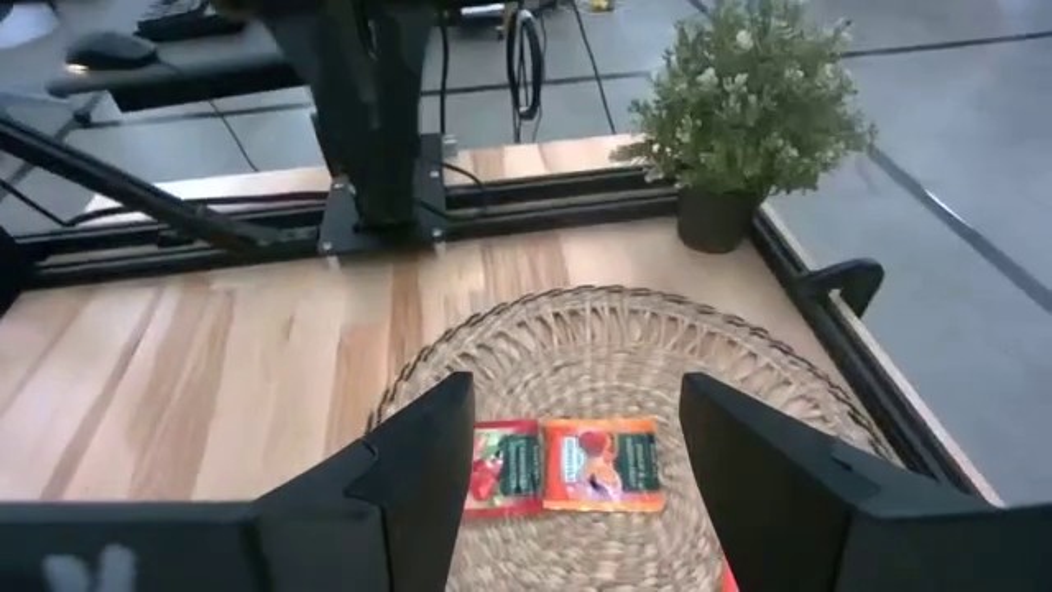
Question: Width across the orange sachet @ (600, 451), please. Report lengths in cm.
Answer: The true width of the orange sachet @ (600, 451) is 7.5cm.

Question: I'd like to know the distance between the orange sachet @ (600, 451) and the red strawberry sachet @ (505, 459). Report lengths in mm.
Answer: Measured in 3D, the distance from the orange sachet @ (600, 451) to the red strawberry sachet @ (505, 459) is 65mm.

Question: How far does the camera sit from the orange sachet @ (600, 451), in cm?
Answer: The orange sachet @ (600, 451) appears at a camera distance of 36.3cm.

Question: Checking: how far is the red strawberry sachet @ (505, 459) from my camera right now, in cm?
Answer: From the viewpoint of this photo, the red strawberry sachet @ (505, 459) is 36.6cm away.

